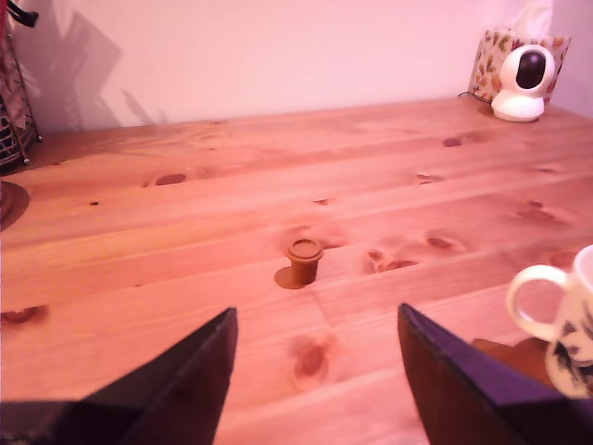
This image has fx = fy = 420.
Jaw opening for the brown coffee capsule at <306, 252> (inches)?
1.0
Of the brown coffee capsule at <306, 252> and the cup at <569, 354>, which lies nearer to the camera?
cup
